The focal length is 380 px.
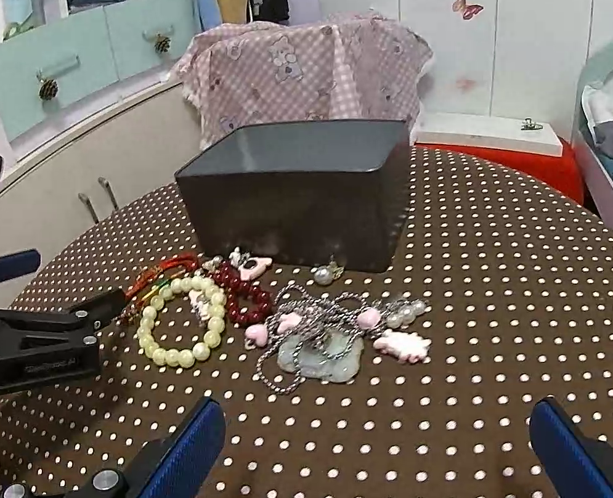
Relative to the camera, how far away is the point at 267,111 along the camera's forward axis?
1037 millimetres

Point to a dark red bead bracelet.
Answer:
[245,294]

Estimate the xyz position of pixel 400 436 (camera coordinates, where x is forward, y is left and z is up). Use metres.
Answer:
(0.141, -0.037, -0.078)

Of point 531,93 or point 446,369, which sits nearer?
point 446,369

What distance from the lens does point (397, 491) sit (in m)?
0.121

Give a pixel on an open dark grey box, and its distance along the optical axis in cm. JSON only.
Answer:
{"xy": [297, 190], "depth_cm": 21.9}

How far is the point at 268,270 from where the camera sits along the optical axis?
0.254 meters

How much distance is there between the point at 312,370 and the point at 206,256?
145 millimetres

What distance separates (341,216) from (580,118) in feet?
5.016

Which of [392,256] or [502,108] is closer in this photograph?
[392,256]

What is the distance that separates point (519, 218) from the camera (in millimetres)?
252

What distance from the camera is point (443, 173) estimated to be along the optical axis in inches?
12.62

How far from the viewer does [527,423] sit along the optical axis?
13.0 centimetres

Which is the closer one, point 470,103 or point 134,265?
point 134,265

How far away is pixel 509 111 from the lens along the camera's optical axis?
1.387m

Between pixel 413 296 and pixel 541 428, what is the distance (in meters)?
0.125

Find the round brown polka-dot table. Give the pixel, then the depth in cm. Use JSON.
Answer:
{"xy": [439, 449], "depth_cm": 13.2}

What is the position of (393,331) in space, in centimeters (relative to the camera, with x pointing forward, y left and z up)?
(18.9, -4.5, -4.2)

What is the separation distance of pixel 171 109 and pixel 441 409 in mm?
1063

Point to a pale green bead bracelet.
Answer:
[183, 322]

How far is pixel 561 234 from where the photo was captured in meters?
0.230
